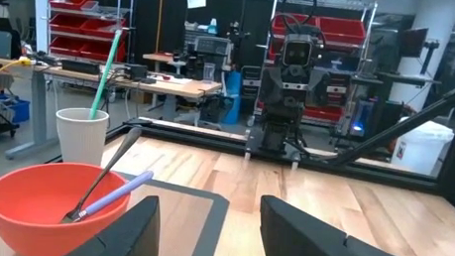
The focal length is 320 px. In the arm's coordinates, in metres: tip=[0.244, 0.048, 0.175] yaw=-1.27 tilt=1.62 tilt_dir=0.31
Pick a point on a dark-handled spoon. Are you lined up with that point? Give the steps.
Dark-handled spoon: pixel (133, 135)
Going straight down, the gripper lands: below the image
Error right in the image ≈ -0.071 m
Error up in the image ≈ 0.332 m
Image right, in the arm's axes = (cos(yaw), sin(yaw)) = (cos(-1.27), sin(-1.27)) = (0.296, -0.955)
Image up, in the arm's axes = (-sin(yaw), cos(yaw)) = (0.955, 0.296)
Move = error right × image right + error up × image up = -0.071 × (0.296, -0.955) + 0.332 × (0.955, 0.296) = (0.296, 0.166) m
Target = tip + move = (0.244, 0.048) + (0.296, 0.166) = (0.540, 0.214) m
Length of the move = √(0.296² + 0.166²) = 0.339 m
Lined up (within 0.02 m)? 0.339 ≥ 0.02, so no
